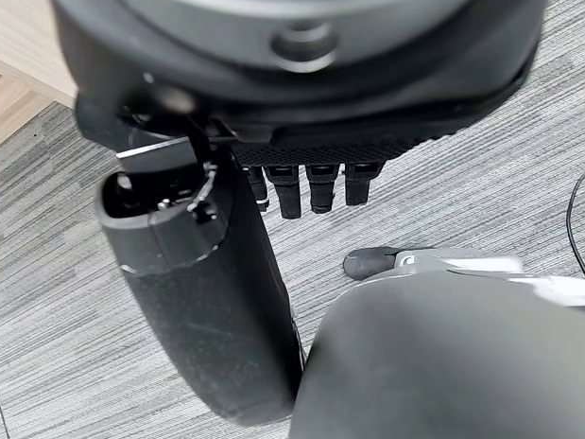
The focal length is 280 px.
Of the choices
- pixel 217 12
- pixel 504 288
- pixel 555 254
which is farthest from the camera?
pixel 555 254

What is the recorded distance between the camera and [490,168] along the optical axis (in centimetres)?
56.6

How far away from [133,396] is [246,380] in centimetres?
87.5

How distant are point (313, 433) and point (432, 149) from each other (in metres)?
0.625

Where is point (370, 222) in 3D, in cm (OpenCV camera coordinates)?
(16.7, 0.7, 61.0)

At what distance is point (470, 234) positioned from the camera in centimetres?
56.5

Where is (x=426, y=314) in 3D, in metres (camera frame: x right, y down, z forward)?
(0.045, 0.032, 0.095)

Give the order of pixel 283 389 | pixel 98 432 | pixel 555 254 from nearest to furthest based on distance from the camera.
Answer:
pixel 283 389, pixel 555 254, pixel 98 432

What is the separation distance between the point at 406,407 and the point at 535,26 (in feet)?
0.270

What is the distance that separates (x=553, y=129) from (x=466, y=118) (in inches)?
26.87

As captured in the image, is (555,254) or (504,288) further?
(555,254)

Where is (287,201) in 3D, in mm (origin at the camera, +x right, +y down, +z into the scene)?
(-3, -10, 148)

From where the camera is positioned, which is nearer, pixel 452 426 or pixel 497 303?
pixel 452 426

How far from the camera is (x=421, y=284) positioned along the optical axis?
0.380 feet

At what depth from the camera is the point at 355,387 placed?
7.4 centimetres

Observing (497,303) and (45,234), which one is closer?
(497,303)

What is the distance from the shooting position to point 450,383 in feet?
0.231

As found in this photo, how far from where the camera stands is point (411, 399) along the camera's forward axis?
2.71 inches

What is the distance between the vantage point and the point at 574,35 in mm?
545

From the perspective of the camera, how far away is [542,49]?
1.842ft

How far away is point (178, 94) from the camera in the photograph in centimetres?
5.0

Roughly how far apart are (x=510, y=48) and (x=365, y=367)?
78 mm

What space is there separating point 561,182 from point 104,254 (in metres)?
1.075
